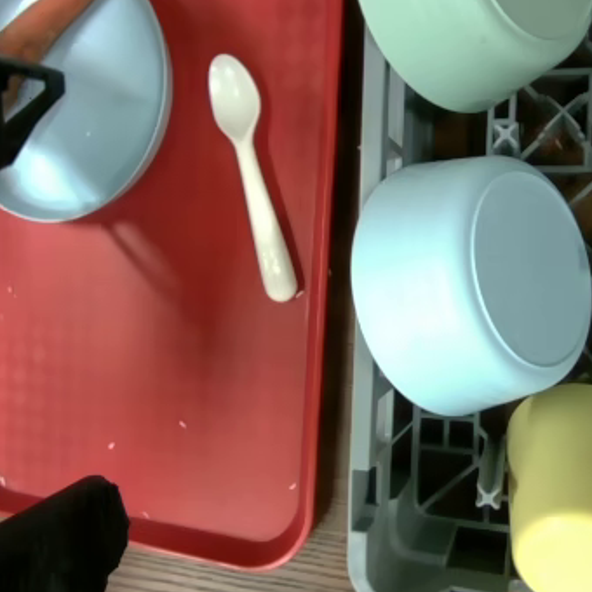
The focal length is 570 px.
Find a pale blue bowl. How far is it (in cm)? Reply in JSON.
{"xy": [476, 284], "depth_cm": 20.2}
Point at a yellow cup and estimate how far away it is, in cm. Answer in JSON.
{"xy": [580, 495], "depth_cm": 22.7}
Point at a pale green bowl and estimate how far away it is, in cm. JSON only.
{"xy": [476, 42], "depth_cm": 22.1}
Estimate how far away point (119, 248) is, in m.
0.40
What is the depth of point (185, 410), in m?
0.39
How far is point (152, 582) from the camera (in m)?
0.41
